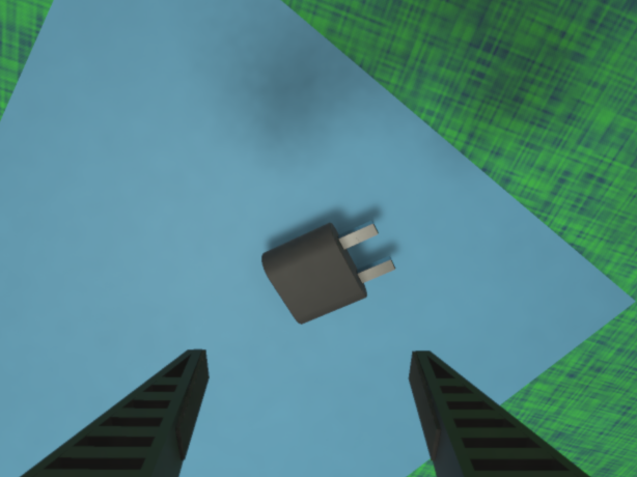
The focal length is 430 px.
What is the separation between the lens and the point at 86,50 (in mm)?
177

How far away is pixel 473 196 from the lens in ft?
0.692

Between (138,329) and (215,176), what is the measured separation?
0.341 feet

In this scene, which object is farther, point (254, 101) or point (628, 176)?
point (628, 176)

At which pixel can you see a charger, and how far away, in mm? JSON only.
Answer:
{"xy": [322, 271], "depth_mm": 207}

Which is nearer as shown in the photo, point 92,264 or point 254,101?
point 254,101

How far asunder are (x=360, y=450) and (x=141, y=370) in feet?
0.502

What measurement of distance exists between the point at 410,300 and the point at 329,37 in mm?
139

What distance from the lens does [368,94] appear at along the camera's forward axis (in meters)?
0.188

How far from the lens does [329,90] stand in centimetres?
18.7

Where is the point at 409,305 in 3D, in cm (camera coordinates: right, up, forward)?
(5.0, -3.7, 24.0)

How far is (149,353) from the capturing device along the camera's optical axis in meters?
0.251

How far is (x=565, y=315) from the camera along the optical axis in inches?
9.65

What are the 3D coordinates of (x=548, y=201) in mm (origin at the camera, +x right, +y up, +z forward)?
(114, 18, 214)

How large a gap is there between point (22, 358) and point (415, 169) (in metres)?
0.245

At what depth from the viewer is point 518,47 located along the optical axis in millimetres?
181

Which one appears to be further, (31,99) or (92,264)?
(92,264)

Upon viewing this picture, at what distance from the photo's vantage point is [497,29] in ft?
0.584
